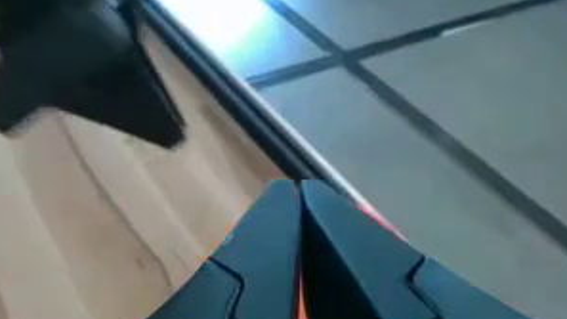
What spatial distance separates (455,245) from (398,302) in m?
1.671

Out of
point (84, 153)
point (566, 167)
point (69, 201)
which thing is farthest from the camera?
point (566, 167)

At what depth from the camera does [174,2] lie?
7.900 ft

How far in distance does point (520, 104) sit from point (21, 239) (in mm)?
2050

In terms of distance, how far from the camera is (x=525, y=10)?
2.736 meters

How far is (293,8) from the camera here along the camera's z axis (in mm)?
2507

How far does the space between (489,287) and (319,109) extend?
2.471 feet

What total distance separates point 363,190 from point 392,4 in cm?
115.3

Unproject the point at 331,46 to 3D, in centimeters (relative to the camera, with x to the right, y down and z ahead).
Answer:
(17.5, -42.3, 231.4)

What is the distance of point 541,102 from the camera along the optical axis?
2.217 m

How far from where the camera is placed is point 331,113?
6.594 ft

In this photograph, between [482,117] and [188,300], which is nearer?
[188,300]

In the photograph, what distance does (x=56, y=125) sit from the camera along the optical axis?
52.3 cm

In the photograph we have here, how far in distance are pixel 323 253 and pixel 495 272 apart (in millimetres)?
1637

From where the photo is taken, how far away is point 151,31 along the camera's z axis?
0.650 m

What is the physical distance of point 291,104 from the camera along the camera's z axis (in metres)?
2.025

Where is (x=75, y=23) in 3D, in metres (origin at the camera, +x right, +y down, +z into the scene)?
(-0.073, -0.047, 0.211)

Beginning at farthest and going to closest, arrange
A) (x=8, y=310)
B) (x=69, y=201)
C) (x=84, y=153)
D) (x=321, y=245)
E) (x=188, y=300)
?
(x=84, y=153) > (x=69, y=201) > (x=8, y=310) > (x=321, y=245) > (x=188, y=300)

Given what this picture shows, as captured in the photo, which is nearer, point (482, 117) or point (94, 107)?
point (94, 107)

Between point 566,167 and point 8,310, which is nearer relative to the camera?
point 8,310

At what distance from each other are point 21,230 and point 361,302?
1.363 ft

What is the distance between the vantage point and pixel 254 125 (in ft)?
1.775

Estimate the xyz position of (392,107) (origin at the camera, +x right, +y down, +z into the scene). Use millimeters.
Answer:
(358, -175, 2084)
